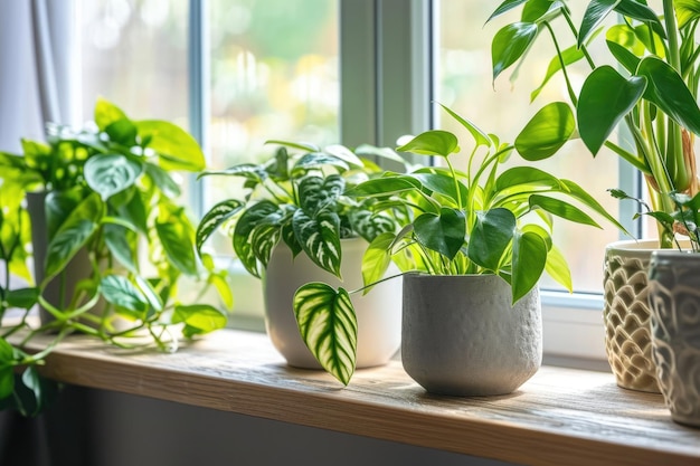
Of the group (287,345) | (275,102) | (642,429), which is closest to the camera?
(642,429)

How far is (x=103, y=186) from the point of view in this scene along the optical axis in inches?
44.9

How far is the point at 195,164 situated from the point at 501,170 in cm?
47

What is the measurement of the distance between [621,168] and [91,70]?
111 centimetres

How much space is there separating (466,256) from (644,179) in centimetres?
27

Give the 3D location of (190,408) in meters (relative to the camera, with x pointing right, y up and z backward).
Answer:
(-0.26, -0.28, -1.36)

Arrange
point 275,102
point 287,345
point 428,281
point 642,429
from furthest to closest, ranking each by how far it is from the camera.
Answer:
point 275,102
point 287,345
point 428,281
point 642,429

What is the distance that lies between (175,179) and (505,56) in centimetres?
76

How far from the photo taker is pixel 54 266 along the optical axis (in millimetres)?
1192

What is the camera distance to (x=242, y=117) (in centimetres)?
151

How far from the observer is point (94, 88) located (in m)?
1.71

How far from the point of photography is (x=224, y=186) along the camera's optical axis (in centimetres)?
153

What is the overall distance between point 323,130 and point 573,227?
0.46 m

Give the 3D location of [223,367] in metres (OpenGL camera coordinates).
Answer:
(-0.16, -0.17, -1.09)

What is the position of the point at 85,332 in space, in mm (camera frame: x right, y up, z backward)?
(-430, -162, -1364)

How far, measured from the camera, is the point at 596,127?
669 millimetres

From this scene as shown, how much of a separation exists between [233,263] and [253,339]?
6.8 inches

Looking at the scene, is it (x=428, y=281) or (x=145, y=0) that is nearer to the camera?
(x=428, y=281)

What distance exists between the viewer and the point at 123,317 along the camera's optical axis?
1.36 m

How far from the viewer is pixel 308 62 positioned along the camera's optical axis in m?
1.41

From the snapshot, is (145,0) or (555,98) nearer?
(555,98)

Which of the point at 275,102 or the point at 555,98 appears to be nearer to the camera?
the point at 555,98

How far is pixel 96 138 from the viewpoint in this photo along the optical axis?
1278 mm
